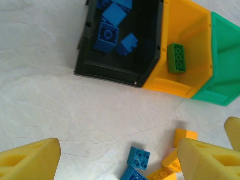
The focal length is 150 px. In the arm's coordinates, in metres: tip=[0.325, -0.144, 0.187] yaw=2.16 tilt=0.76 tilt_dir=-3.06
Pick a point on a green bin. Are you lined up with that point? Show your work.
Green bin: pixel (225, 64)
Going straight down, the gripper lands at: (76, 129)
Error right in the picture: about 0.346 m
Error up in the picture: about 0.149 m
Picture right, in the arm's axes = (cos(yaw), sin(yaw)) = (cos(2.16), sin(2.16)) = (-0.556, 0.831)
Picture up, in the arm's axes = (-sin(yaw), cos(yaw)) = (-0.831, -0.556)
Move = error right * picture right + error up * picture up = 0.346 * (-0.556, 0.831) + 0.149 * (-0.831, -0.556) = (-0.316, 0.205) m
Goal = tip + move = (0.325, -0.144) + (-0.316, 0.205) = (0.009, 0.061) m
Distance to move = sqrt((-0.316)^2 + 0.205^2) = 0.377 m
Lined up (within 0.02 m)? 0.377 >= 0.02, so no
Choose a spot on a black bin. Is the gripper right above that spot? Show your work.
Black bin: pixel (113, 73)
Going straight down, the gripper lands at: (76, 129)
Error right in the picture: about 0.048 m
Error up in the picture: about 0.090 m
Picture right, in the arm's axes = (cos(yaw), sin(yaw)) = (cos(2.16), sin(2.16)) = (-0.556, 0.831)
Picture up, in the arm's axes = (-sin(yaw), cos(yaw)) = (-0.831, -0.556)
Move = error right * picture right + error up * picture up = 0.048 * (-0.556, 0.831) + 0.090 * (-0.831, -0.556) = (-0.101, -0.010) m
Goal = tip + move = (0.325, -0.144) + (-0.101, -0.010) = (0.224, -0.154) m
Distance to move = sqrt((-0.101)^2 + (-0.010)^2) = 0.101 m
Lined up (within 0.02 m)? 0.101 >= 0.02, so no
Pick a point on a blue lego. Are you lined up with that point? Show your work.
Blue lego: pixel (138, 158)
Going straight down, the gripper lands at: (76, 129)
Error right in the picture: about 0.108 m
Error up in the picture: about -0.051 m
Picture right, in the arm's axes = (cos(yaw), sin(yaw)) = (cos(2.16), sin(2.16)) = (-0.556, 0.831)
Picture up, in the arm's axes = (-sin(yaw), cos(yaw)) = (-0.831, -0.556)
Move = error right * picture right + error up * picture up = 0.108 * (-0.556, 0.831) + (-0.051) * (-0.831, -0.556) = (-0.018, 0.118) m
Goal = tip + move = (0.325, -0.144) + (-0.018, 0.118) = (0.307, -0.026) m
Distance to move = sqrt((-0.018)^2 + 0.118^2) = 0.119 m
Lined up (within 0.02 m)? 0.119 >= 0.02, so no
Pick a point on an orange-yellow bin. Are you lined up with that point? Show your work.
Orange-yellow bin: pixel (187, 22)
Going straight down, the gripper lands at: (76, 129)
Error right in the picture: about 0.221 m
Error up in the picture: about 0.224 m
Picture right, in the arm's axes = (cos(yaw), sin(yaw)) = (cos(2.16), sin(2.16)) = (-0.556, 0.831)
Picture up, in the arm's axes = (-sin(yaw), cos(yaw)) = (-0.831, -0.556)
Move = error right * picture right + error up * picture up = 0.221 * (-0.556, 0.831) + 0.224 * (-0.831, -0.556) = (-0.309, 0.059) m
Goal = tip + move = (0.325, -0.144) + (-0.309, 0.059) = (0.016, -0.085) m
Distance to move = sqrt((-0.309)^2 + 0.059^2) = 0.315 m
Lined up (within 0.02 m)? 0.315 >= 0.02, so no
